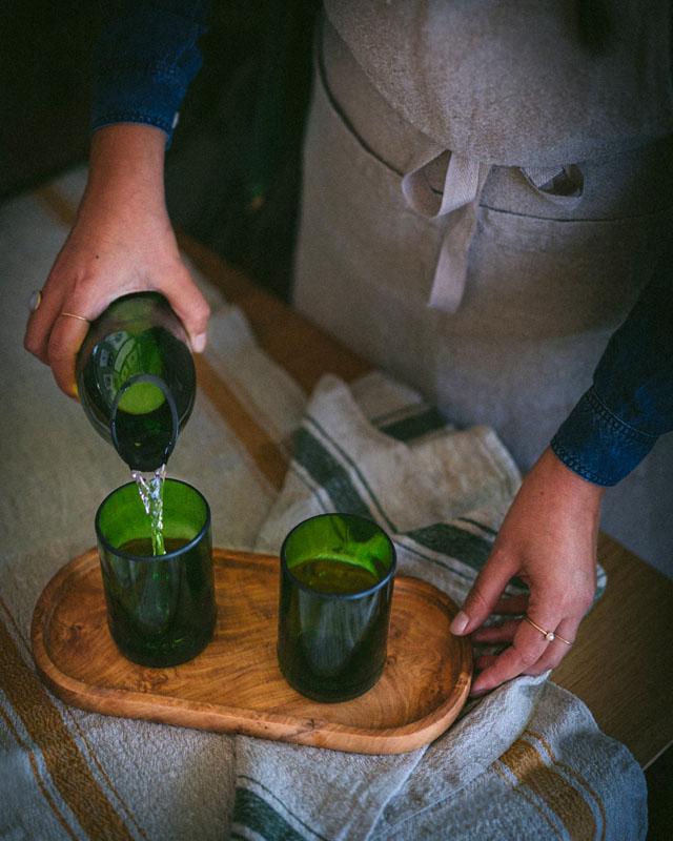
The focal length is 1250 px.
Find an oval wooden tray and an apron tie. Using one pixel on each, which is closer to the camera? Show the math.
Oval wooden tray: pixel (252, 665), depth: about 89.1 cm
Apron tie: pixel (456, 212), depth: about 100.2 cm
Comparison: 89.1 < 100.2
Answer: oval wooden tray
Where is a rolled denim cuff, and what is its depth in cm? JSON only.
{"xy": [599, 443], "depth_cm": 87.6}
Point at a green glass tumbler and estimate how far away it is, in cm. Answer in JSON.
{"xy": [334, 607], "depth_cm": 79.6}
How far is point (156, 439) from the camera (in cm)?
85.8
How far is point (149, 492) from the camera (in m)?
0.860
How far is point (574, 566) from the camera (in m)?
0.879
